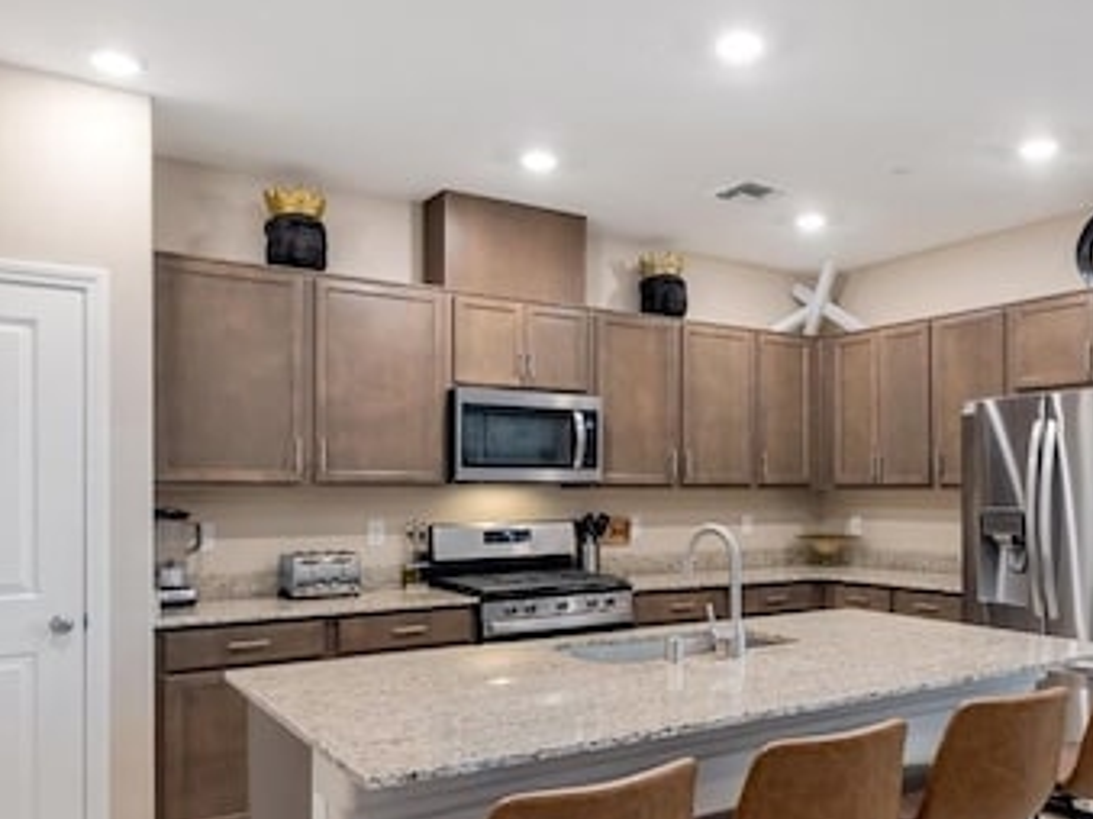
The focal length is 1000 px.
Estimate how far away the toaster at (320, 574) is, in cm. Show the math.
Edge pixels: (277, 575), (363, 573)
Real size: about 35.8 cm
Apparent size = sqrt((363 - 277)^2 + (575 - 573)^2) = 86 px
Depth = focal length * real size / apparent size = 1000 * 35.8 / 86 = 416.3 cm
